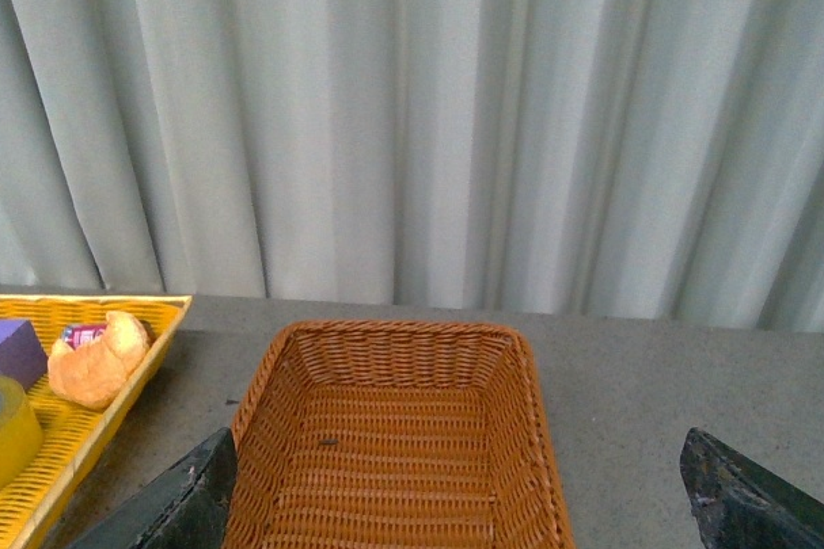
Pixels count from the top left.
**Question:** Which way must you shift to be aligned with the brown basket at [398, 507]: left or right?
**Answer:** left

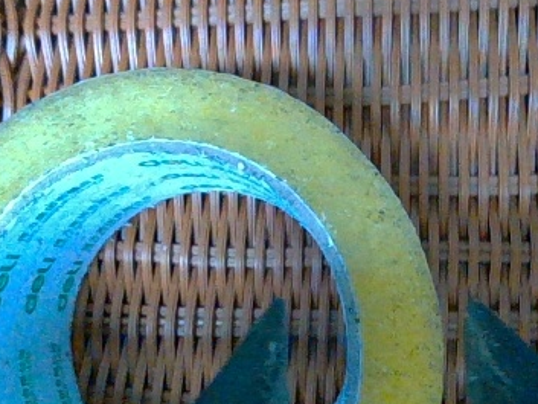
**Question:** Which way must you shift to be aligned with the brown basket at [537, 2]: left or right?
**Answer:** right

